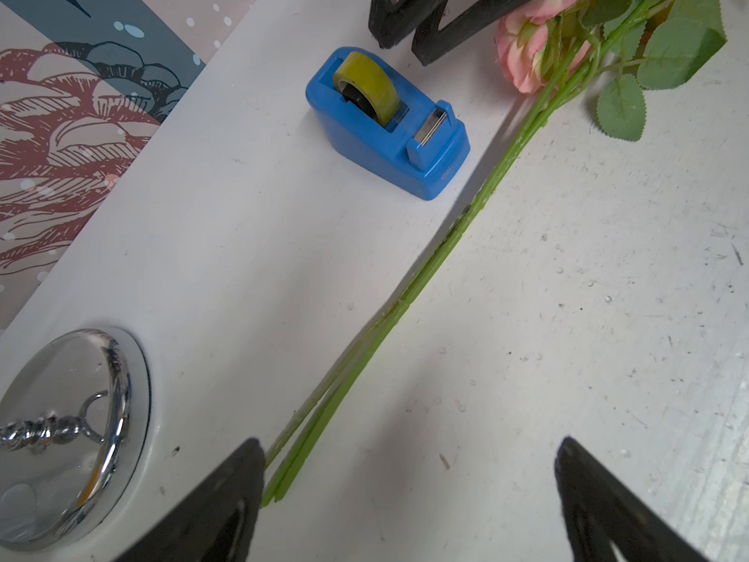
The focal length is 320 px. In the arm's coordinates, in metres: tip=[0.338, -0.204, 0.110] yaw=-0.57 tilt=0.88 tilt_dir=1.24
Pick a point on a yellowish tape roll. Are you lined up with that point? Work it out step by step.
Yellowish tape roll: pixel (358, 74)
Where the gripper would land if lowered vertically: (454, 429)
Offset right in the picture ≈ -0.041 m
Offset up in the picture ≈ 0.195 m
Picture right, in the arm's axes = (cos(yaw), sin(yaw)) = (cos(-0.57), sin(-0.57)) = (0.842, -0.540)
Picture up, in the arm's axes = (-sin(yaw), cos(yaw)) = (0.540, 0.842)
Move = offset right · picture right + offset up · picture up = -0.041 · (0.842, -0.540) + 0.195 · (0.540, 0.842) = (0.071, 0.186) m
New position = tip + move = (0.338, -0.204) + (0.071, 0.186) = (0.409, -0.018) m
Distance to move = √(0.071² + 0.186²) = 0.199 m
Lined up (within 0.02 m)? 0.199 ≥ 0.02, so no
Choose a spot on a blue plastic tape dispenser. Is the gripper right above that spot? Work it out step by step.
Blue plastic tape dispenser: pixel (403, 135)
Where the gripper would land if lowered vertically: (454, 429)
Offset right in the picture ≈ -0.019 m
Offset up in the picture ≈ 0.169 m
Picture right, in the arm's axes = (cos(yaw), sin(yaw)) = (cos(-0.57), sin(-0.57)) = (0.842, -0.540)
Picture up, in the arm's axes = (-sin(yaw), cos(yaw)) = (0.540, 0.842)
Move = offset right · picture right + offset up · picture up = -0.019 · (0.842, -0.540) + 0.169 · (0.540, 0.842) = (0.075, 0.153) m
New position = tip + move = (0.338, -0.204) + (0.075, 0.153) = (0.413, -0.051) m
Distance to move = √(0.075² + 0.153²) = 0.170 m
Lined up (within 0.02 m)? 0.170 ≥ 0.02, so no
